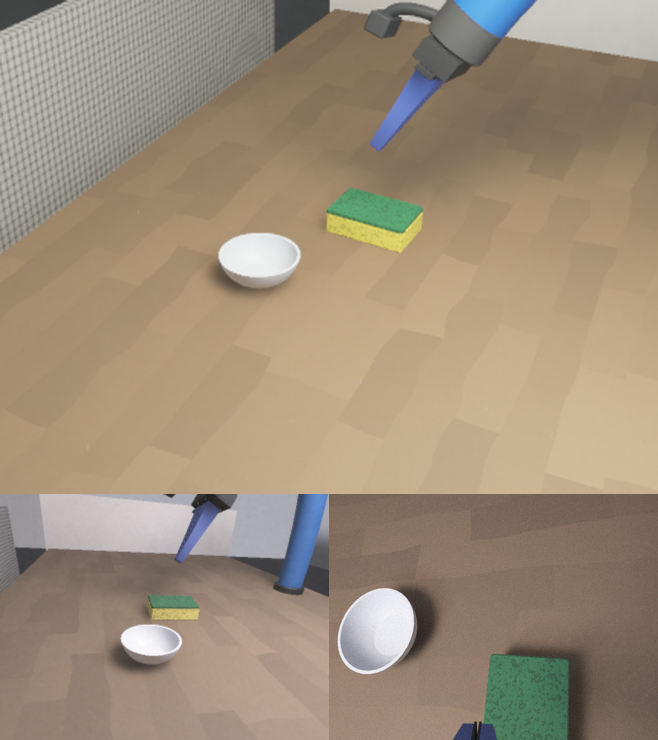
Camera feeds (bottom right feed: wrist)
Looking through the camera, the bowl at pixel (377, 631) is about twenty-eight centimetres away.
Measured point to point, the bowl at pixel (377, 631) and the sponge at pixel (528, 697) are nineteen centimetres apart.
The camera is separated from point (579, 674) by twenty-two centimetres.
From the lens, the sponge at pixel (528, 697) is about nineteen centimetres away.
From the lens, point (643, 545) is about twenty-four centimetres away.
